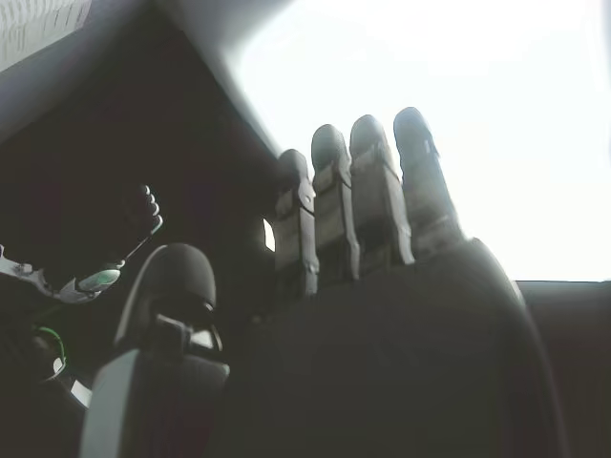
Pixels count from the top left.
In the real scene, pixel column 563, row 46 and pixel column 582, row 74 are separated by 4.4cm, point to point.
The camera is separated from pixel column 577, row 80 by 36.7cm.
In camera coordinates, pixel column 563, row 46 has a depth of 34.7cm.
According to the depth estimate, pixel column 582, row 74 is 36.2cm from the camera.
